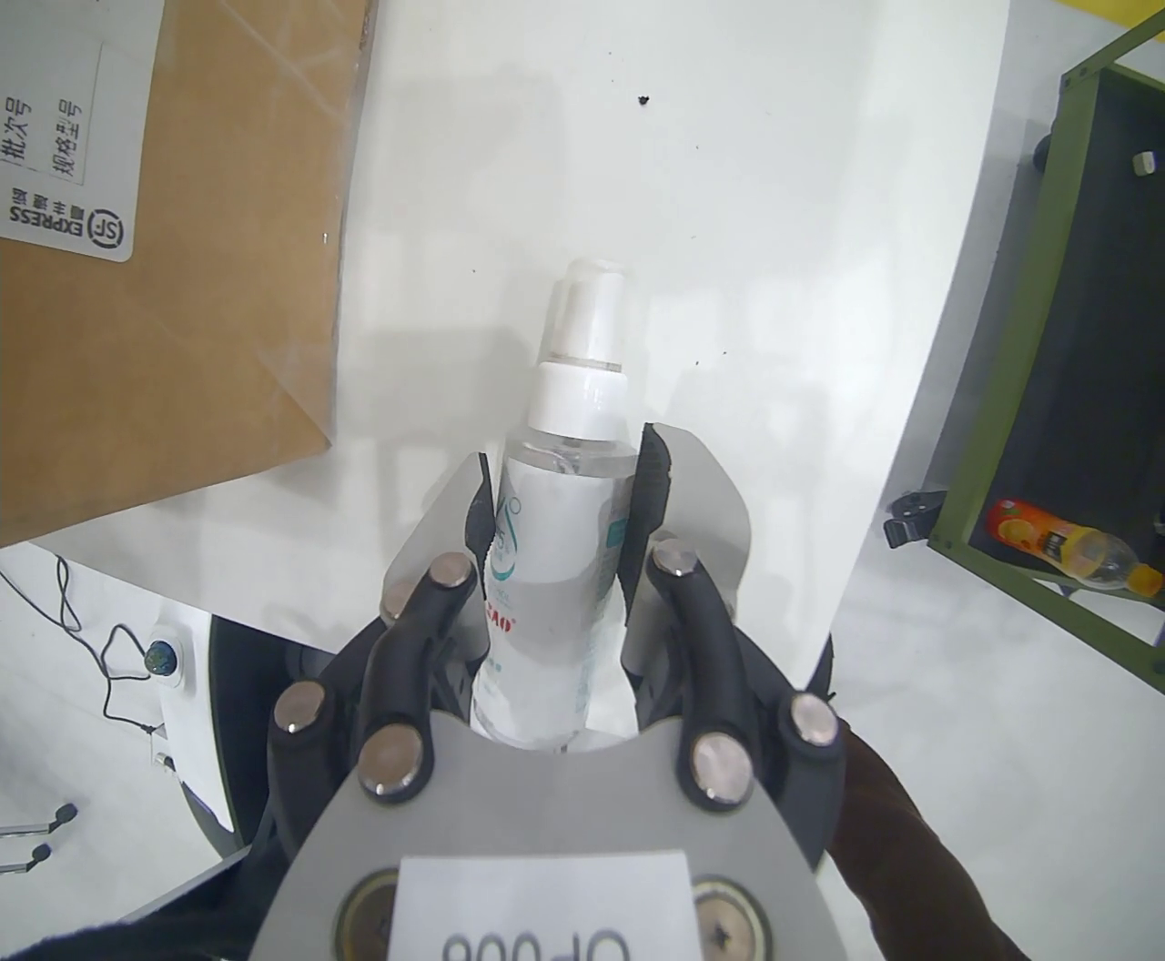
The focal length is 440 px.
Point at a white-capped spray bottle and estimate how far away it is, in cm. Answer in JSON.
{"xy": [568, 469], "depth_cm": 10.8}
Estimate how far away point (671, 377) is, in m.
0.136
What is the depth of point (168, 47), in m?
0.077
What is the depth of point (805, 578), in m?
0.140
